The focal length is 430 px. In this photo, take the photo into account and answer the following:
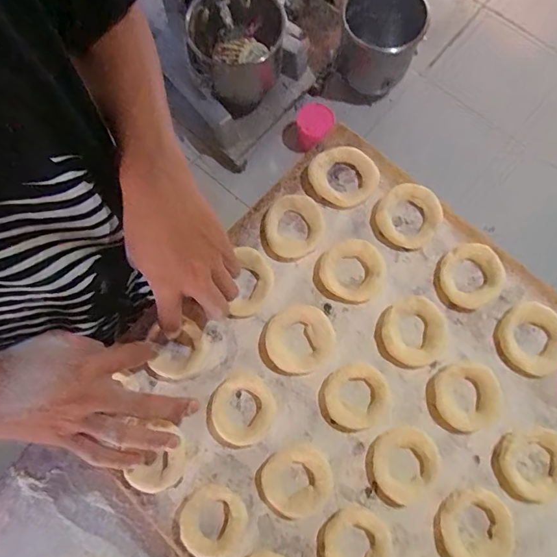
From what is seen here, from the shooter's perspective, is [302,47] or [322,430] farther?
[302,47]

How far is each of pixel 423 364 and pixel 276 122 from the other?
1312 millimetres

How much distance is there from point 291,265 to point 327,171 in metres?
0.113

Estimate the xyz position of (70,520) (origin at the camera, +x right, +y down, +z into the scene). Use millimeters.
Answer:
(-210, 244, 430)

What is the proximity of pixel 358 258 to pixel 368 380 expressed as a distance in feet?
0.403

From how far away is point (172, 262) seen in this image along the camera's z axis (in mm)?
366

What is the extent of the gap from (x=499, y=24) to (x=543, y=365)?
179.8 cm

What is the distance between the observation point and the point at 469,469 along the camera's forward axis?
39.3 centimetres

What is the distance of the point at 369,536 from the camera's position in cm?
38.4

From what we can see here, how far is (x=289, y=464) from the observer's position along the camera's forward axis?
396 millimetres

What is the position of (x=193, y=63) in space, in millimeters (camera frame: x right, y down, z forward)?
(-252, -639, 1275)

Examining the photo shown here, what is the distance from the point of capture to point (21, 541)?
42.7cm

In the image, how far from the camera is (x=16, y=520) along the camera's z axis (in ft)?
1.411

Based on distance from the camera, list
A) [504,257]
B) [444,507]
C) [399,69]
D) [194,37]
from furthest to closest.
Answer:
[399,69] > [194,37] > [504,257] > [444,507]

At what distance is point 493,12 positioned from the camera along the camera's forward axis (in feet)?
5.557

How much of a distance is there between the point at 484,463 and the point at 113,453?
330 millimetres

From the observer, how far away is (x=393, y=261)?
17.54 inches

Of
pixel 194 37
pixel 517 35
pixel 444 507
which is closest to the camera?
pixel 444 507

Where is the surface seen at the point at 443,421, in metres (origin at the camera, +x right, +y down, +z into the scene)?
(0.155, 0.135, 0.402)

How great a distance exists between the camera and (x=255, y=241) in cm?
45.1

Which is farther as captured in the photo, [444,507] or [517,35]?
[517,35]

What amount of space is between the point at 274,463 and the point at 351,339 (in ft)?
0.451

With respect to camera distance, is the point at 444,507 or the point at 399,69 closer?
the point at 444,507
